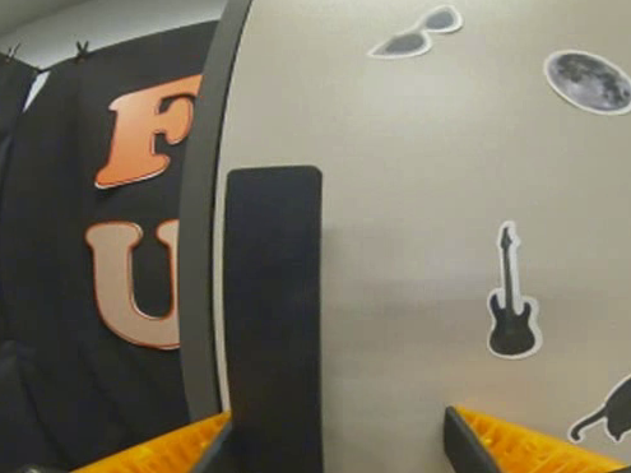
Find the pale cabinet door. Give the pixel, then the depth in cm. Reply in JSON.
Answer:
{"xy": [547, 172], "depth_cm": 14.0}

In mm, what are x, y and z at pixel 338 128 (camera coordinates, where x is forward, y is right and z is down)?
(159, 9, -53)

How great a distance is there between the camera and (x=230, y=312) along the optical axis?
0.121m

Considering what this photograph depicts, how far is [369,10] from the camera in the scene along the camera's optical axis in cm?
16.8

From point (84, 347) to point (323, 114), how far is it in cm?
50.3

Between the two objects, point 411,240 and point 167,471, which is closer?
point 167,471

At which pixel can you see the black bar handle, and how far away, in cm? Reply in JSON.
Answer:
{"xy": [274, 325], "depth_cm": 11.8}

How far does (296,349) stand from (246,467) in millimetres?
57

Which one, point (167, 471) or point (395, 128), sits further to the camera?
point (395, 128)

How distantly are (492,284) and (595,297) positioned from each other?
50mm

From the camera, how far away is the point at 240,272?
0.122 metres

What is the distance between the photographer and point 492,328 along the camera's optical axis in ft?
0.447

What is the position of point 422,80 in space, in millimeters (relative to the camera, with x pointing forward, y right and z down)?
(156, 46, -82)

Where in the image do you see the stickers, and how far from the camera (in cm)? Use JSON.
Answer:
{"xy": [511, 297], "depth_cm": 13.6}

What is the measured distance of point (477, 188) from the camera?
0.476ft

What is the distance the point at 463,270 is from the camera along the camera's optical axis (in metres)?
0.142

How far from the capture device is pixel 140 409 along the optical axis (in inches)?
18.60

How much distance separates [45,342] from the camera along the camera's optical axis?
435mm

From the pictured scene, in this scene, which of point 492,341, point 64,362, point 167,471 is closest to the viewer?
point 167,471

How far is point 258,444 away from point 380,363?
0.060 metres
